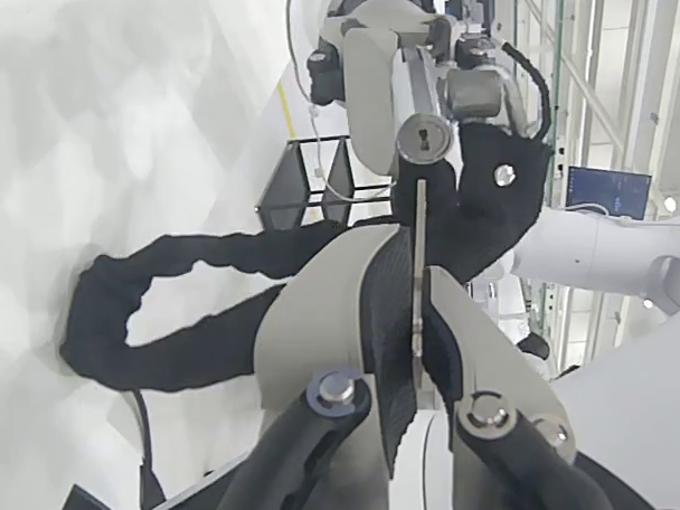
**Can the hand, opened 30 mm, get around the round silver keyhole?
A: Yes
B: No**
A

**What distance is the round silver keyhole from the camera at?
A: 164 mm
B: 276 mm**
A

